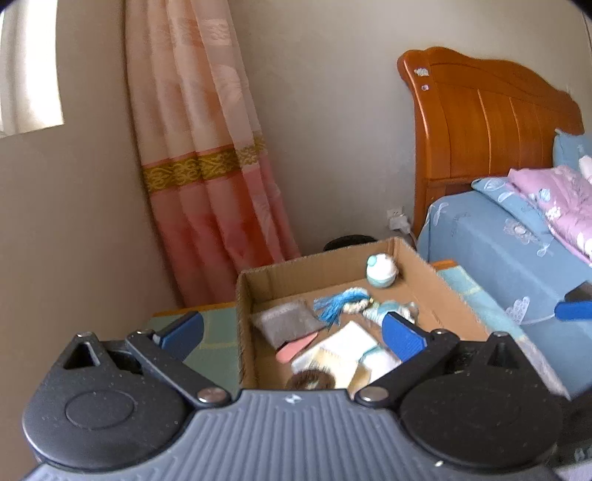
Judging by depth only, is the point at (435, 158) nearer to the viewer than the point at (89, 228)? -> No
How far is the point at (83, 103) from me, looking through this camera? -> 12.2 in
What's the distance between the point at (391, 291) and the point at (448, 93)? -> 36.9 in
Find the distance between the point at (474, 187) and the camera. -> 36.9 in
